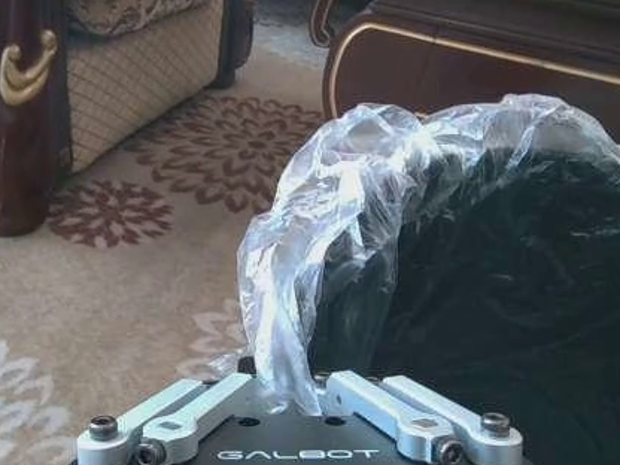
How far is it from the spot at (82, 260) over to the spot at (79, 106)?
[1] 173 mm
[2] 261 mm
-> [2]
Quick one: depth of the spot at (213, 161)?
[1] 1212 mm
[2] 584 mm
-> [1]
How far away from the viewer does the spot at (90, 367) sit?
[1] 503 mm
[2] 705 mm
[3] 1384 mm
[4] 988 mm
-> [2]
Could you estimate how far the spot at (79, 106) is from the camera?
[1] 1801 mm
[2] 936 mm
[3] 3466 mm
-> [2]
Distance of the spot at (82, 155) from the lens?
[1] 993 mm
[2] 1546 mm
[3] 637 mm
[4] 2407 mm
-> [1]
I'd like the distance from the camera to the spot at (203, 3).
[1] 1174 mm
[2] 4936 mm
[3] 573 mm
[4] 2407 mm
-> [1]
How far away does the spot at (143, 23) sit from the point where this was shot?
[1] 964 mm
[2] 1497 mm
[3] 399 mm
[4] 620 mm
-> [1]
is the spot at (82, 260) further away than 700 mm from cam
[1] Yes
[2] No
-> [1]
